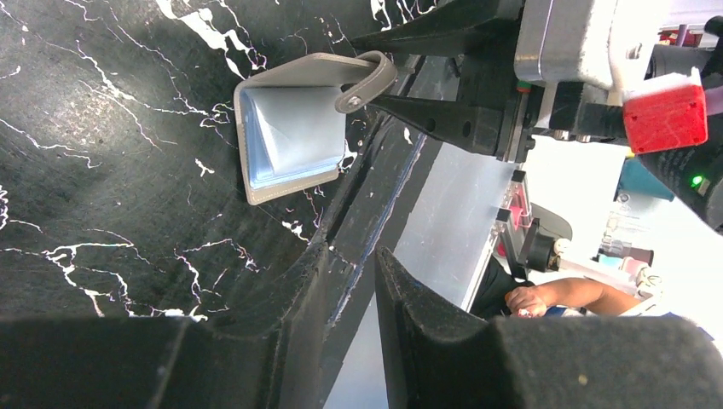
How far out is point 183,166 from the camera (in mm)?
229

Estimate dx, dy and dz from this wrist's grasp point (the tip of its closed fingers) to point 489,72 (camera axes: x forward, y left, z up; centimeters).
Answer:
(4.7, -7.5, 9.0)

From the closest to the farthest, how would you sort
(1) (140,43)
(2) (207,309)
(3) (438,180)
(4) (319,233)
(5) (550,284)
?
1. (1) (140,43)
2. (2) (207,309)
3. (4) (319,233)
4. (3) (438,180)
5. (5) (550,284)

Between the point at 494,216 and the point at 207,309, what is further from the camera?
the point at 494,216

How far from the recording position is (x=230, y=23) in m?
0.231

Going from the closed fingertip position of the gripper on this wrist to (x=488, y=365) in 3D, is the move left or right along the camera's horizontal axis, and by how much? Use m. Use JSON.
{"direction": "right", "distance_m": 0.016}

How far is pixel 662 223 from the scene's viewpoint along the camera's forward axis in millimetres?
2199

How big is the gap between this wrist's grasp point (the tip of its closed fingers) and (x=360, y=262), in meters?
0.277

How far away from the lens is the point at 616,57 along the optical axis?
0.372ft

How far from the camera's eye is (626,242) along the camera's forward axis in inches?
85.63

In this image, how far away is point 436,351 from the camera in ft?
0.147

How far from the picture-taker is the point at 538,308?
0.963 metres

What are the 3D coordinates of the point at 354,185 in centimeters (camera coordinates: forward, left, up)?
(38.1, 0.1, 2.3)

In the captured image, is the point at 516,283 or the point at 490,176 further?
the point at 516,283

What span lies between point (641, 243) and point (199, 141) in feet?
8.752

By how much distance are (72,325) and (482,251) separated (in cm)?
85.3

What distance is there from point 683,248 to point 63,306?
2.786 meters

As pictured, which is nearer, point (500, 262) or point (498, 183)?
point (498, 183)

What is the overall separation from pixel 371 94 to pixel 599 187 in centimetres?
250.7

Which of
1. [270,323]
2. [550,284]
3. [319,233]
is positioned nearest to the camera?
[270,323]

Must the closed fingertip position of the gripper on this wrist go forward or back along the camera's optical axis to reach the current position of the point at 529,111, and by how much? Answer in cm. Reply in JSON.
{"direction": "forward", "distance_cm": 2.4}

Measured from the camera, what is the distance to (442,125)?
0.663ft

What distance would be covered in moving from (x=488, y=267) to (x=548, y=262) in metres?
0.171

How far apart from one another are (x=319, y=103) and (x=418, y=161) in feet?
0.679

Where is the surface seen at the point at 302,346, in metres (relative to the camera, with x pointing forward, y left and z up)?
(0.089, 0.013, -0.033)

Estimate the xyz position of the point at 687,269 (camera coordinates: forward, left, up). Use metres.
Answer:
(2.016, -1.844, -0.342)

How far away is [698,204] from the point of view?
5.77 inches
